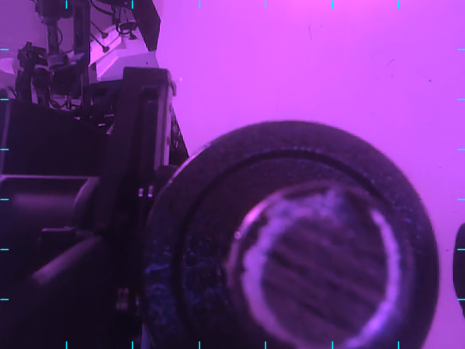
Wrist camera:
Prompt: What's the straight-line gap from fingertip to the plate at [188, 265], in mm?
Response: 32 millimetres.

